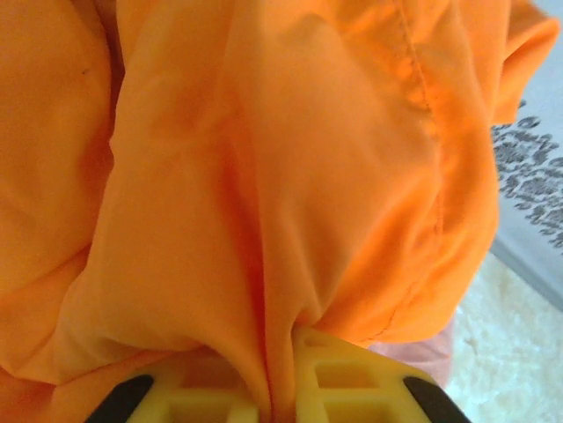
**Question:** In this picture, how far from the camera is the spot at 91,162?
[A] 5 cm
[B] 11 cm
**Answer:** B

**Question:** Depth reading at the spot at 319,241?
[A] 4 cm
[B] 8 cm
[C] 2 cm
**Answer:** B

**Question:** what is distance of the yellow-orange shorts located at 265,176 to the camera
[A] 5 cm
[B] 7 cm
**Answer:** B

